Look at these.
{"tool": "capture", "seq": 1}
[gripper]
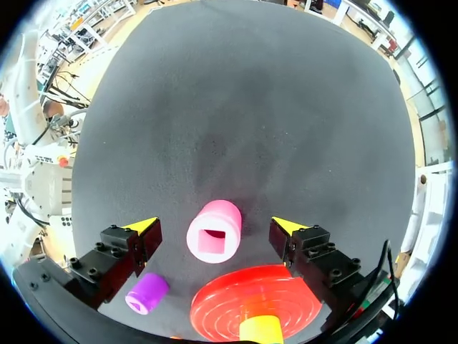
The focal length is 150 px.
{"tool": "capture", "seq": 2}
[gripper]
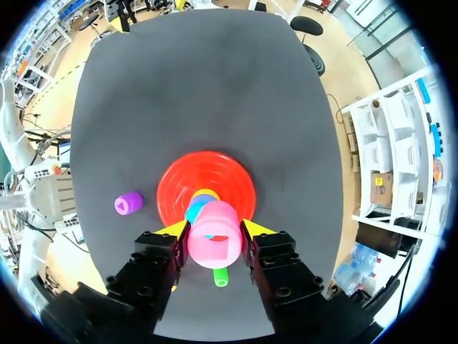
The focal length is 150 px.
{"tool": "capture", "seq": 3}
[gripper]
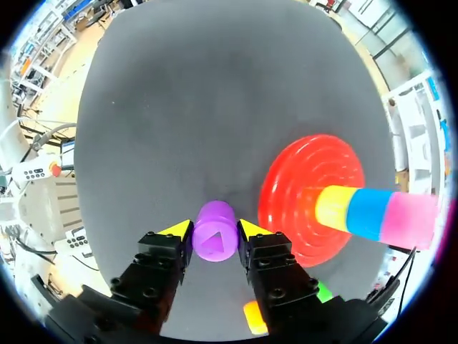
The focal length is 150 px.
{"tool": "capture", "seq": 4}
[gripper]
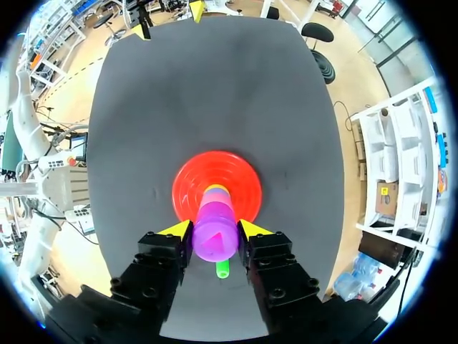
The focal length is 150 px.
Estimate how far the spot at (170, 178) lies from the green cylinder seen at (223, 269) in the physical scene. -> roughly 20.7 centimeters
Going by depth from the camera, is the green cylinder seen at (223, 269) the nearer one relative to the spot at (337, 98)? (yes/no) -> yes
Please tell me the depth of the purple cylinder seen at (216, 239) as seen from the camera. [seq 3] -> roughly 8.3 centimeters
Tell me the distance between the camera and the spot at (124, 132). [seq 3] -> roughly 16.1 centimeters
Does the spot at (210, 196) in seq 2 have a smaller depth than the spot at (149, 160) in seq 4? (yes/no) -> yes
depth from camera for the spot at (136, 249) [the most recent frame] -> roughly 28.7 centimeters
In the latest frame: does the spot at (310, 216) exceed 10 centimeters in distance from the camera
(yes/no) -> yes
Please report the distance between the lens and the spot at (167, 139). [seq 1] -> roughly 14.9 centimeters
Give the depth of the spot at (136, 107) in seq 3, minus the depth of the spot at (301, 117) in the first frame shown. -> 3.0 centimeters
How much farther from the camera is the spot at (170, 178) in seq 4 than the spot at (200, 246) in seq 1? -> 20.6 centimeters
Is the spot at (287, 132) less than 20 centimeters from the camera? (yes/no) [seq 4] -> no
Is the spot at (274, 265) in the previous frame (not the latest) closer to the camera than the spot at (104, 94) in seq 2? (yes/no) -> yes
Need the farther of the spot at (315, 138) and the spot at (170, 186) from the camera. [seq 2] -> the spot at (315, 138)
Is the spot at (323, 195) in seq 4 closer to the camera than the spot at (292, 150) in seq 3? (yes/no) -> no
